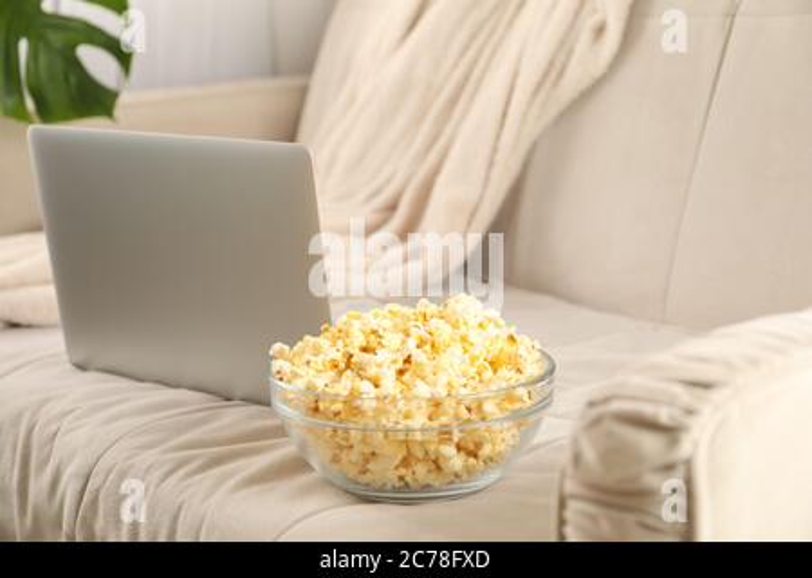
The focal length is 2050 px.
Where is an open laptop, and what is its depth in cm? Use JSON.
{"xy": [177, 253], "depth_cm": 196.4}
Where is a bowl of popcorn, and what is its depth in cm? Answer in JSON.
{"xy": [412, 400], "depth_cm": 163.9}
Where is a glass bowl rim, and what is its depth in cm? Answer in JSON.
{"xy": [486, 394], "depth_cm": 165.6}
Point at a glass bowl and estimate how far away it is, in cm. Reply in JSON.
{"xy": [415, 438], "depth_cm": 164.5}
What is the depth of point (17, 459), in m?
2.03
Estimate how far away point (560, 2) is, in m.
2.45
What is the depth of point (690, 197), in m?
2.27
